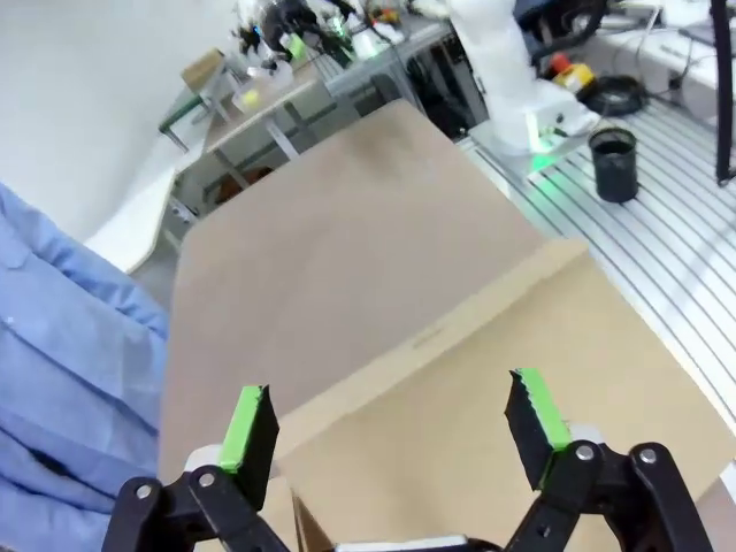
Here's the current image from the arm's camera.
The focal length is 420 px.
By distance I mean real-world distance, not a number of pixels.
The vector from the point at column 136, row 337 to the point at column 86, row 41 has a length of 275.4 centimetres.
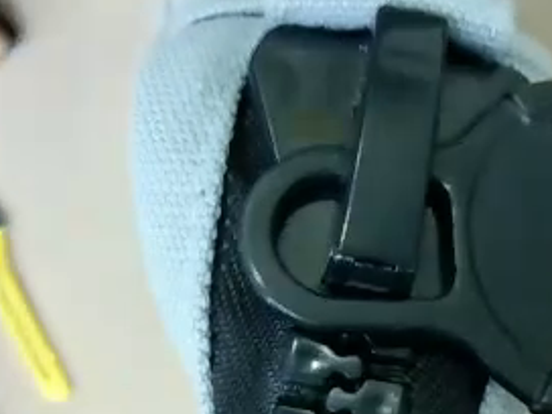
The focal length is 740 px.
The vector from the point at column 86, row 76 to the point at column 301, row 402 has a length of 30.8 centimetres.
